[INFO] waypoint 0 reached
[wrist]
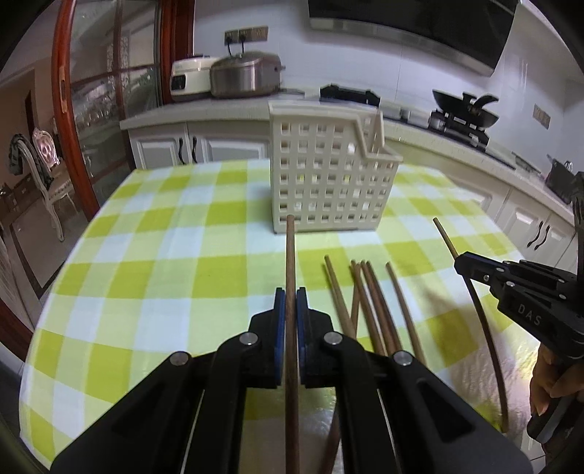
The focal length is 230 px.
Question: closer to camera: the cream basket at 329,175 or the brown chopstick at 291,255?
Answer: brown chopstick

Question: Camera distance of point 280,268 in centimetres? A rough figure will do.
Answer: 24

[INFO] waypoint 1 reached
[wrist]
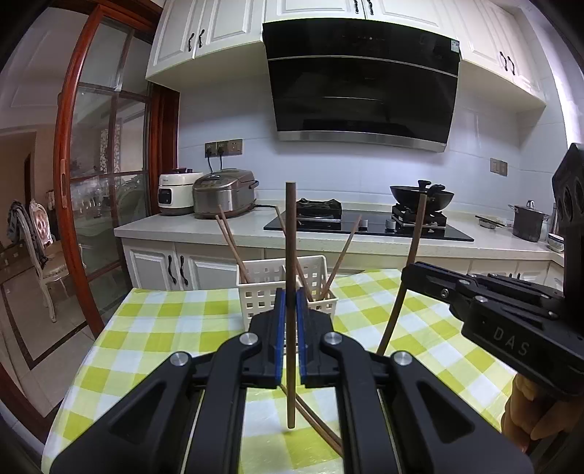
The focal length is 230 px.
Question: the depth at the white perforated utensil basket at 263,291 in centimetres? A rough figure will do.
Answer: 30

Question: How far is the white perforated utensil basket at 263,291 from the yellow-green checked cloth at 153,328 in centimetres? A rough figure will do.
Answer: 29

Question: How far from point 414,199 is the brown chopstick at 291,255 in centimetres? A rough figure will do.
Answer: 85

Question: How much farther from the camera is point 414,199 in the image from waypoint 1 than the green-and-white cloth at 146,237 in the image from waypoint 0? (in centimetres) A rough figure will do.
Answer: 53

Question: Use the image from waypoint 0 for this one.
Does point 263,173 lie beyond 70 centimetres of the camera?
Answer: No.

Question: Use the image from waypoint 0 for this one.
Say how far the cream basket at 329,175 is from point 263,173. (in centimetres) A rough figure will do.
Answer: 21

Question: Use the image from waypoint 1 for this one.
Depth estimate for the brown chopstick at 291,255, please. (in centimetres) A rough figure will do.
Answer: 12

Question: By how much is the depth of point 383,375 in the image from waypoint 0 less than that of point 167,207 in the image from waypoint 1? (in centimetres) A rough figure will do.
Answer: 99

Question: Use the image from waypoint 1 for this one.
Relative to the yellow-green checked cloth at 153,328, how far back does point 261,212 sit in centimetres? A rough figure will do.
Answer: 72

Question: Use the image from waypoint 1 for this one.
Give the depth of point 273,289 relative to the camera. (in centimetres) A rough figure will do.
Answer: 30

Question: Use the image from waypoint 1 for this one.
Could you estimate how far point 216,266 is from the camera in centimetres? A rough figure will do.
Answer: 80

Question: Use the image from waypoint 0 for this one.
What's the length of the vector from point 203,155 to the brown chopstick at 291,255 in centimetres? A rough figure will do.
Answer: 73

